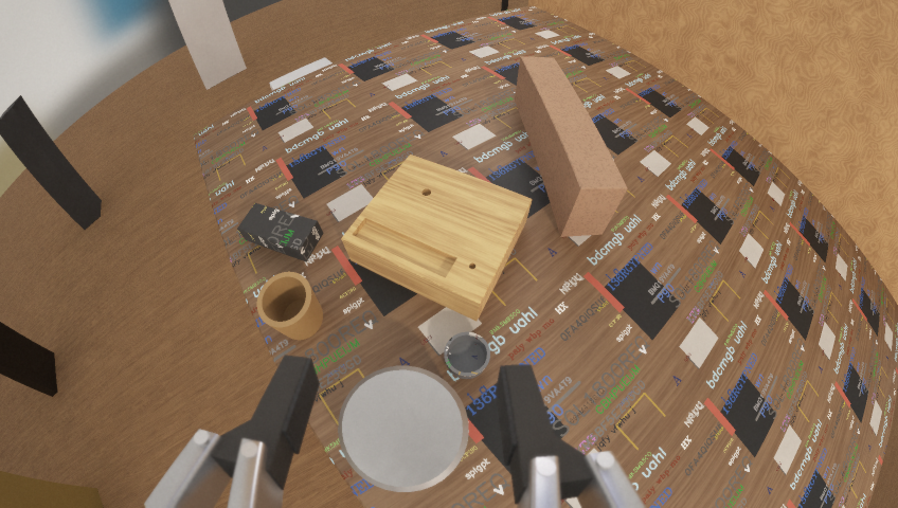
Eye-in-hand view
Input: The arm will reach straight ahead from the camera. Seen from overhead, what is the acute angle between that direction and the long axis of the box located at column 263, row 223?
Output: 71°
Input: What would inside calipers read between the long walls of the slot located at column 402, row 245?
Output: 19 mm
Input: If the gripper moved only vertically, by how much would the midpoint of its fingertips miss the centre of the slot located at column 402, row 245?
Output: 130 mm
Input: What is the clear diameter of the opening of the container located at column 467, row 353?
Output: 29 mm
